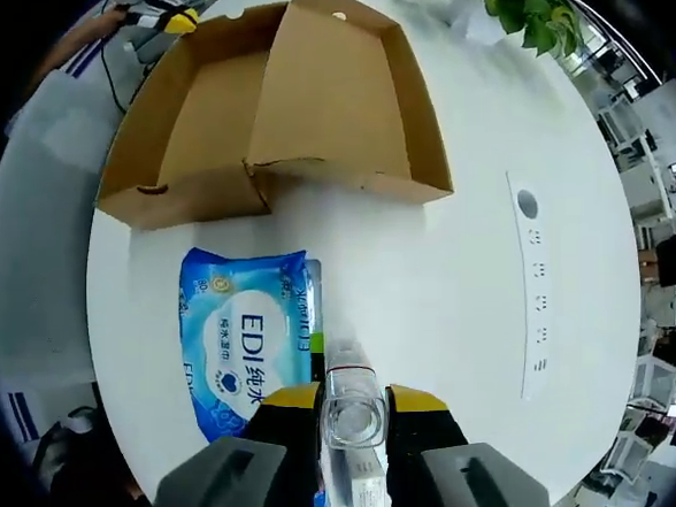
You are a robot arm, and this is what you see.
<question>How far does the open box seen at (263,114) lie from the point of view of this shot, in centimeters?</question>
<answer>14.0 centimeters</answer>
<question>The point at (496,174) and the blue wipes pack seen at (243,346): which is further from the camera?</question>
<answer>the point at (496,174)</answer>
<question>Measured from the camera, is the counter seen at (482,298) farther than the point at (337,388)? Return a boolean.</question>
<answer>true</answer>
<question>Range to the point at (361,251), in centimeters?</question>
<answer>22.0 centimeters</answer>
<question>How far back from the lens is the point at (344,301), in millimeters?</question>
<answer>211 millimeters</answer>
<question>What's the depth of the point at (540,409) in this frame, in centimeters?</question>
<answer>19.7 centimeters</answer>
